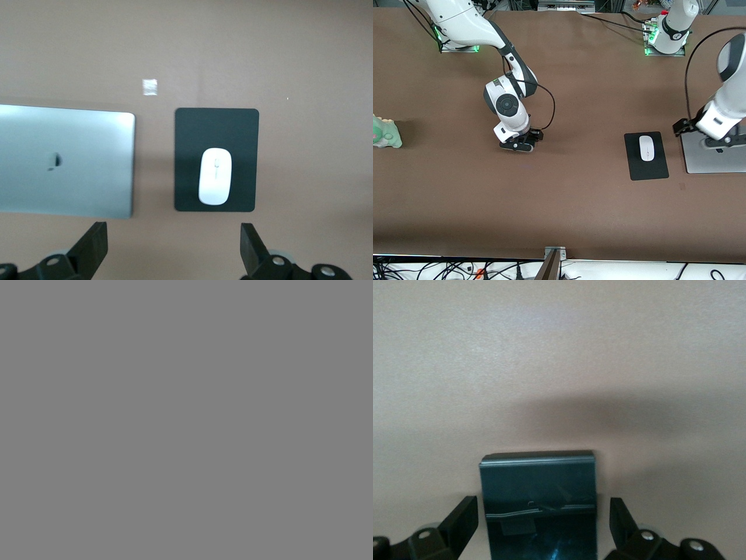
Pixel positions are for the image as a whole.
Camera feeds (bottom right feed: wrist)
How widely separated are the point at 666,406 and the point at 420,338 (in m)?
0.165

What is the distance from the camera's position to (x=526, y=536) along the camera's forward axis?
0.145 meters

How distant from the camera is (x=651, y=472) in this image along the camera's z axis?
15.3 cm

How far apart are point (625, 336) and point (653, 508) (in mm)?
118

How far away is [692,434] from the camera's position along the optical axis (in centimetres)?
14.8

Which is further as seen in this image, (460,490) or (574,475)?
(460,490)

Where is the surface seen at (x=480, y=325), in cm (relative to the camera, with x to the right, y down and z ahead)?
(-5.1, -6.0, 14.1)

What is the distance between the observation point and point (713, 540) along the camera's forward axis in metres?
0.160

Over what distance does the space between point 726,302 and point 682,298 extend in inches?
1.03

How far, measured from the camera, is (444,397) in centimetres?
14.9

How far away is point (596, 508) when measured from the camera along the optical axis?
0.469 feet

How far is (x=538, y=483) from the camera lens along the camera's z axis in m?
0.140

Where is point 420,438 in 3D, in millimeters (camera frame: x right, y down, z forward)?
(-96, 12, 154)

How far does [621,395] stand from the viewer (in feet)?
0.477
